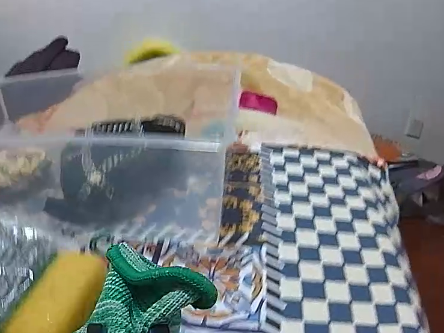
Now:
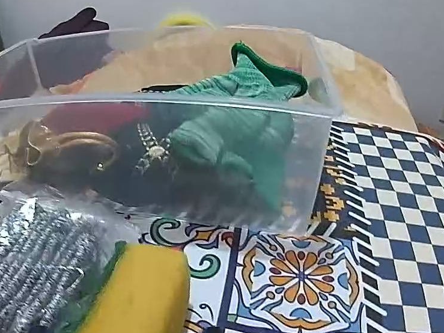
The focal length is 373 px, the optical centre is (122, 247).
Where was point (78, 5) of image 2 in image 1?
[52, 33]
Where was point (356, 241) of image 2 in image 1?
[265, 247]
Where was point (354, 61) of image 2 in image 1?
[311, 82]
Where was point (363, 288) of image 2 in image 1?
[266, 286]
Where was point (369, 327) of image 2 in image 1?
[268, 317]
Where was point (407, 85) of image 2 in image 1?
[373, 102]
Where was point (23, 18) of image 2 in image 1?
[0, 44]
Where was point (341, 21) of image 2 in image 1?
[307, 42]
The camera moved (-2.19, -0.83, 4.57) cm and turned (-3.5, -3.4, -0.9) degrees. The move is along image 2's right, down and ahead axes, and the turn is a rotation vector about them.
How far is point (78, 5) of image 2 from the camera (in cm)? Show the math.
Match in image 1: (52, 33)
Lens distortion: too large to triangulate
Depth by eye ≈ 141.4 cm
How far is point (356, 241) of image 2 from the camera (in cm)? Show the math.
Match in image 1: (265, 247)
Lens distortion: too large to triangulate
Depth by eye ≈ 17.0 cm
